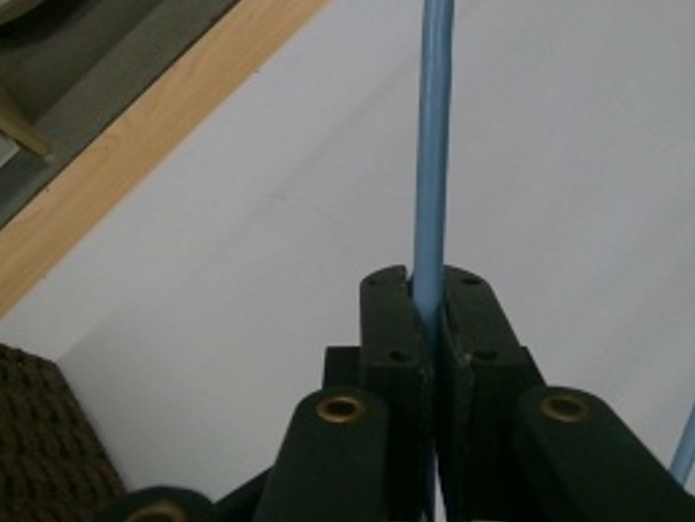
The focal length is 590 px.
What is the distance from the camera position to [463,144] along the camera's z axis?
322 millimetres

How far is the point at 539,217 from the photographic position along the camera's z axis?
290 mm

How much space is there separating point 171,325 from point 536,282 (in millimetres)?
205

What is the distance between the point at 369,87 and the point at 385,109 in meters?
0.021

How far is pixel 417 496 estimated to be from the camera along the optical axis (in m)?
0.080

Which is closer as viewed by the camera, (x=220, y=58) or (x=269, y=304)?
(x=269, y=304)

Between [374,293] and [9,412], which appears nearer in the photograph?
[374,293]

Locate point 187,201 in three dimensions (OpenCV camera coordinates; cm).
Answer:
(-10.1, -3.7, 37.5)

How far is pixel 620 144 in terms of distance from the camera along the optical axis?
29.0 cm

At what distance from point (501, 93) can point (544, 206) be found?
7.6 cm

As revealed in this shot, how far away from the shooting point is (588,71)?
1.025 feet

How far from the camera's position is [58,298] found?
382 mm

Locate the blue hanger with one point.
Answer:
[434,160]

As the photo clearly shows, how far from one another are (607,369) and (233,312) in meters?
0.195

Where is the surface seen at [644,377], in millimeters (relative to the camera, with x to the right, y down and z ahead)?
(127, 50, 245)

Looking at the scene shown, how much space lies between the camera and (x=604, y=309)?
26.2 centimetres

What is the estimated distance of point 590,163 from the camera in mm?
292
